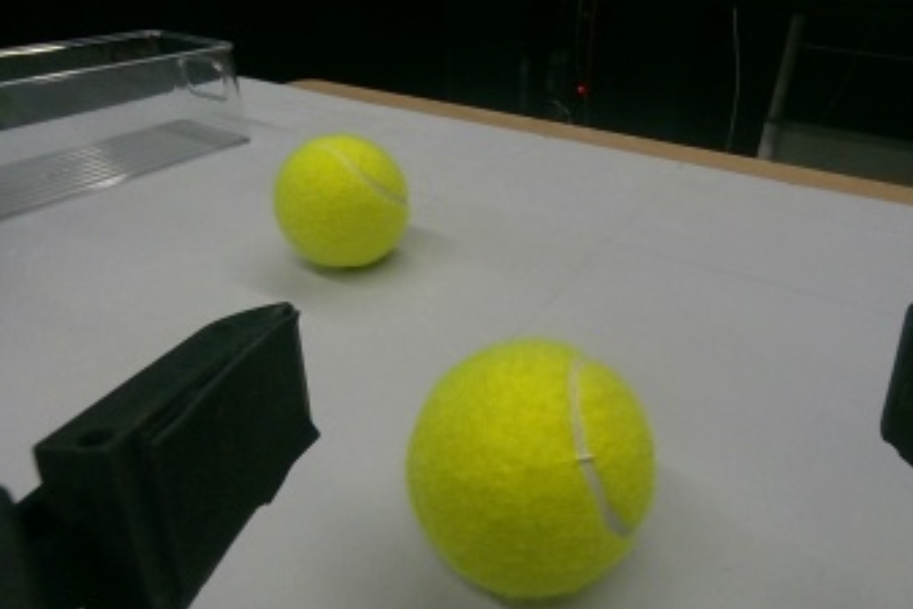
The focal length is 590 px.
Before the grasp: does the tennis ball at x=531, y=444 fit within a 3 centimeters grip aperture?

No

